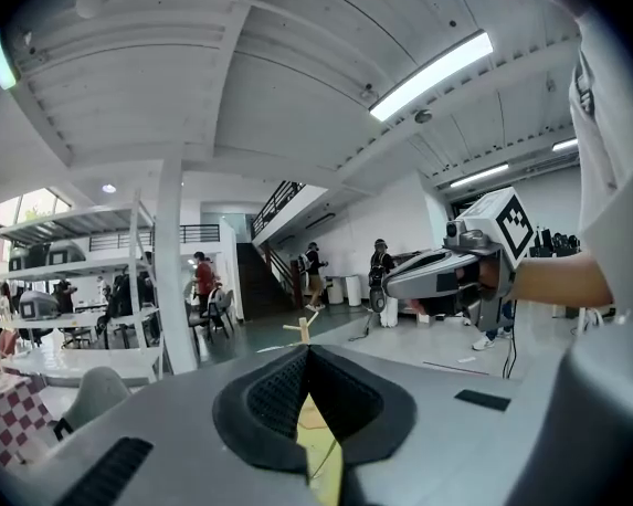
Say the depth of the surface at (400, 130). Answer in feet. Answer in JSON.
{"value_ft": 6}
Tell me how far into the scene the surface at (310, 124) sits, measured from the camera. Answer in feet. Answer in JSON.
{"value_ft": 6}
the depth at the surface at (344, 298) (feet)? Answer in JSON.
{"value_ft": 14}
